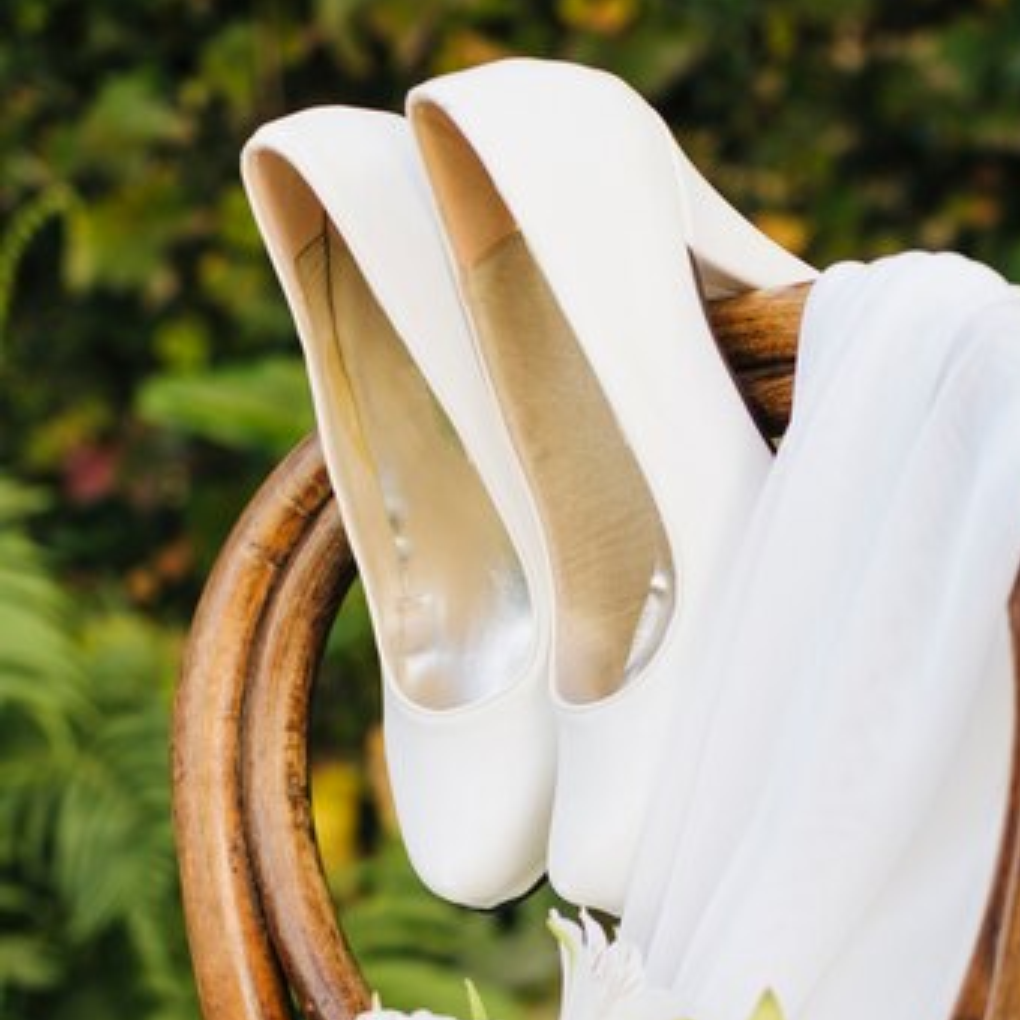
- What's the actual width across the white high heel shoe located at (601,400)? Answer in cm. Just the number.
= 6
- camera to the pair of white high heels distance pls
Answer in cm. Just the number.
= 96
